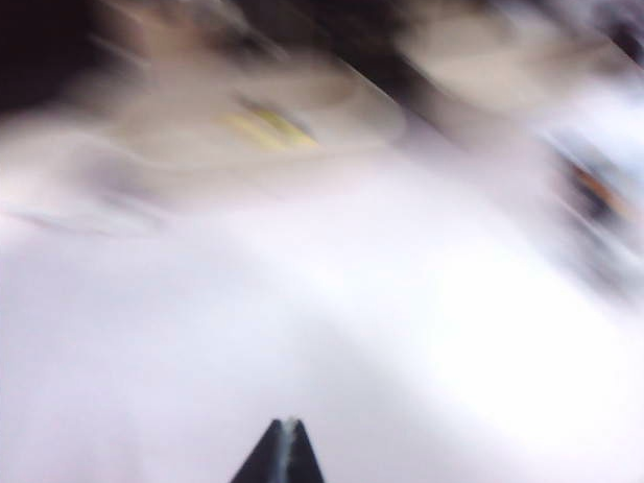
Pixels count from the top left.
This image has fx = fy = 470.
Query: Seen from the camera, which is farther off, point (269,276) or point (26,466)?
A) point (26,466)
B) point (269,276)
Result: B) point (269,276)
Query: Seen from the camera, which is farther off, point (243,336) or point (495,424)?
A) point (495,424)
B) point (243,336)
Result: B) point (243,336)
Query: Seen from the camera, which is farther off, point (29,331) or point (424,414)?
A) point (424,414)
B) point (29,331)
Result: B) point (29,331)
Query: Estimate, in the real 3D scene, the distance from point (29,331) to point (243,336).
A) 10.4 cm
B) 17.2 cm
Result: A) 10.4 cm
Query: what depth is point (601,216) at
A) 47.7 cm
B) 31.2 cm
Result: B) 31.2 cm
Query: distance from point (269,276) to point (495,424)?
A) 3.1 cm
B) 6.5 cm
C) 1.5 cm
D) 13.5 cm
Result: D) 13.5 cm
